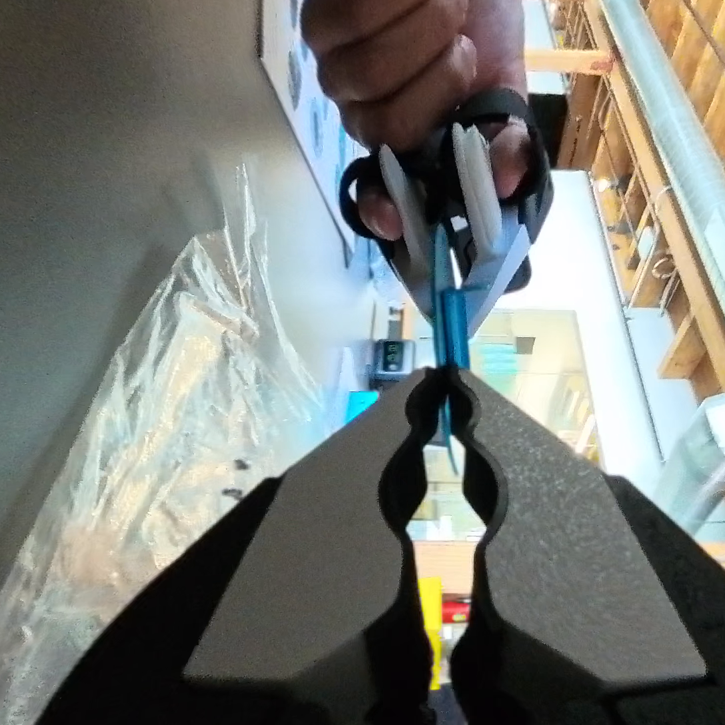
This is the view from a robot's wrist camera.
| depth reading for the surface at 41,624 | 5.2 inches |
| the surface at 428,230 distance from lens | 9.4 inches |
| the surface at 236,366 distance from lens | 10.1 inches |
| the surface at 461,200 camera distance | 9.5 inches |
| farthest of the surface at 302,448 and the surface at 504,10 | The surface at 302,448 |
